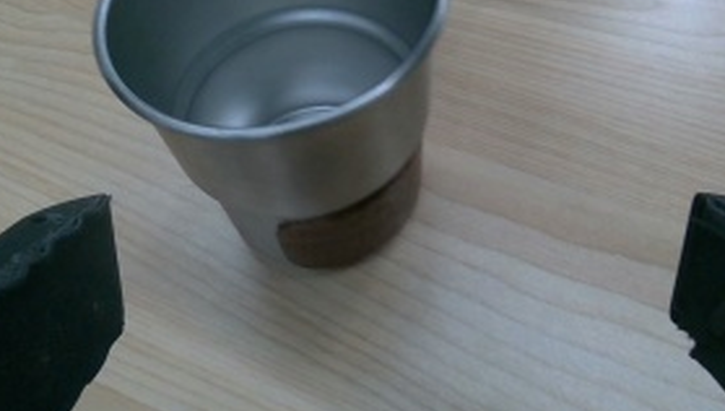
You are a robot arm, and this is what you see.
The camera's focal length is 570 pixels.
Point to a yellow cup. Not found.
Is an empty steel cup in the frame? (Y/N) Y.
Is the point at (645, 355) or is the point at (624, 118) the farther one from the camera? point at (624, 118)
